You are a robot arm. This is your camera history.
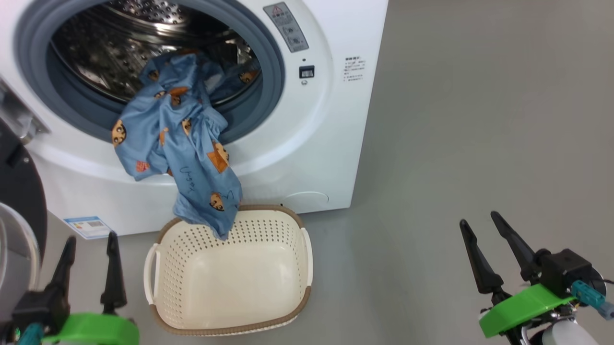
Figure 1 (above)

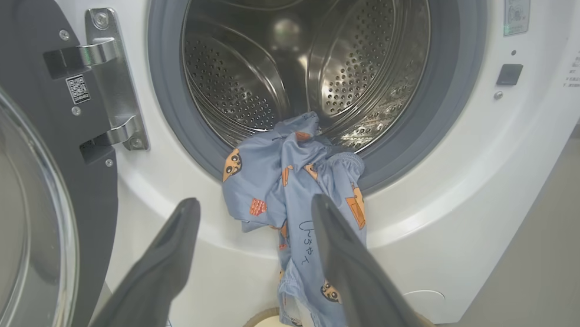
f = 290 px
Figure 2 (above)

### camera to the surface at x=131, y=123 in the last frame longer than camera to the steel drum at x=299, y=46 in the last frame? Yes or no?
no

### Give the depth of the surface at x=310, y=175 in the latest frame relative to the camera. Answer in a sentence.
I'd estimate 33.6 cm.

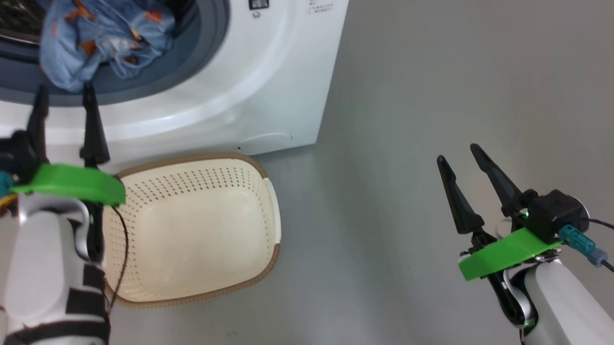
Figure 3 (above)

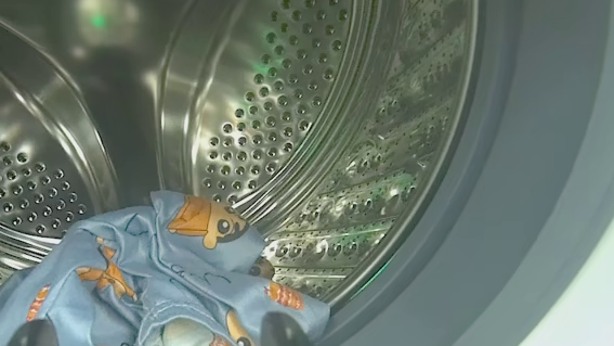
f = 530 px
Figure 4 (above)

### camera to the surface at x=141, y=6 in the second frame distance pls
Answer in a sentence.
It's roughly 25.3 cm from the lens.

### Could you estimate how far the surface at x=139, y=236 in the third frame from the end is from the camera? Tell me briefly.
Estimated at 35.4 cm.

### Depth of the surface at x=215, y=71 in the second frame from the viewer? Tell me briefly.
About 64.2 cm.

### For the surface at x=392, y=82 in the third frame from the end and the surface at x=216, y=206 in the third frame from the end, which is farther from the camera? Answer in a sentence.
The surface at x=392, y=82 in the third frame from the end is further away.

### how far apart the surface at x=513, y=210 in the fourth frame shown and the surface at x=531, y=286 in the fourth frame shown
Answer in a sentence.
I'd say 3.0 cm.

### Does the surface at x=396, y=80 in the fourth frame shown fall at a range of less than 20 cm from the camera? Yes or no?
no

